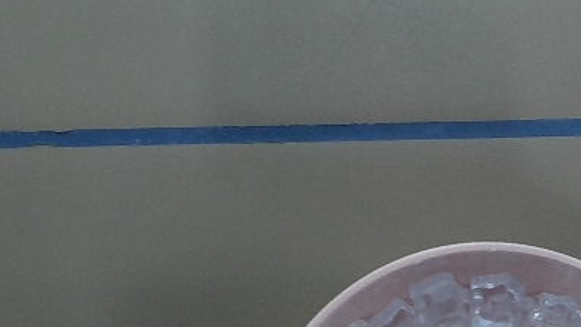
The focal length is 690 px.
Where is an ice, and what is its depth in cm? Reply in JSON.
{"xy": [440, 300], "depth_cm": 33.6}
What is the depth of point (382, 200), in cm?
39.1
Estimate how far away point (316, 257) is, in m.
0.388
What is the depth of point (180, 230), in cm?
39.1
